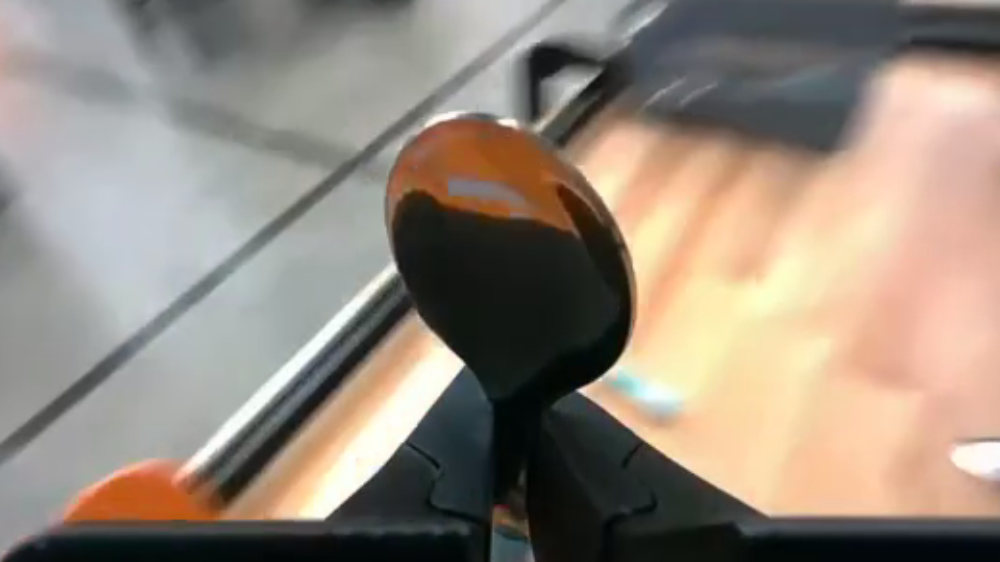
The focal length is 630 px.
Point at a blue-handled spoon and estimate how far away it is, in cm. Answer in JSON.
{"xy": [510, 272], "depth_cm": 8.4}
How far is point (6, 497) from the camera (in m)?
1.502
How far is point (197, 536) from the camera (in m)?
0.034
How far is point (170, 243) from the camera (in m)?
2.179
